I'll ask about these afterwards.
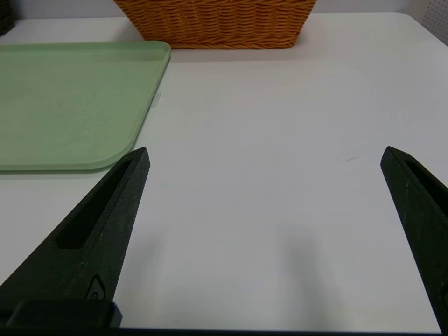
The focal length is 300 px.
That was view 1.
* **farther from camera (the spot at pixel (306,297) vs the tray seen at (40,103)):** The tray seen at (40,103).
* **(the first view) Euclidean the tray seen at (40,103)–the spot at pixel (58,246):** 334 mm.
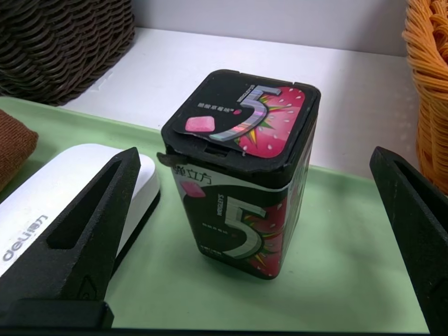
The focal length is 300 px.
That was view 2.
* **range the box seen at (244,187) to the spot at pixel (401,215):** 58 mm.
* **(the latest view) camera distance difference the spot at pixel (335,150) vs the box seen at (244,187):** 110 mm.
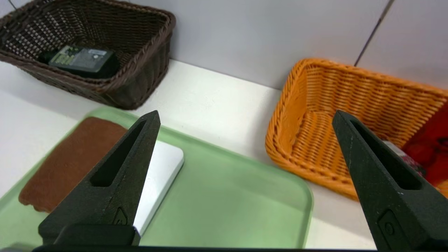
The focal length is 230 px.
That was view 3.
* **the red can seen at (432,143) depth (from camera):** 234 mm.
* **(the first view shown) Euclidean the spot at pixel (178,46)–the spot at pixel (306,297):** 397 mm.
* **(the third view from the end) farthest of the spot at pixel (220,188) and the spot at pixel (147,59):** The spot at pixel (147,59).
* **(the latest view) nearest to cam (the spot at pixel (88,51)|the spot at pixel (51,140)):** The spot at pixel (51,140).
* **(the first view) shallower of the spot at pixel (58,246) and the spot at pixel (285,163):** The spot at pixel (58,246).
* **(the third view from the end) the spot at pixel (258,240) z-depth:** 202 mm.
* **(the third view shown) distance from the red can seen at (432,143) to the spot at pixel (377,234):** 217 mm.
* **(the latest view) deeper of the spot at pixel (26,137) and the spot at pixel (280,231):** The spot at pixel (26,137).
